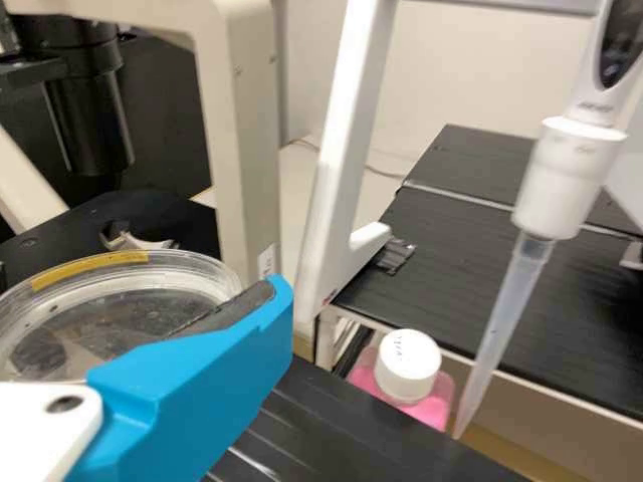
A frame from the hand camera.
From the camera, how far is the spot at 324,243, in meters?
0.320 m.

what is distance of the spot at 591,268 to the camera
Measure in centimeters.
44.0 cm.

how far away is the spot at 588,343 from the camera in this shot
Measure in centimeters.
35.4 cm.

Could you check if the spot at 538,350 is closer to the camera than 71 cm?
Yes.

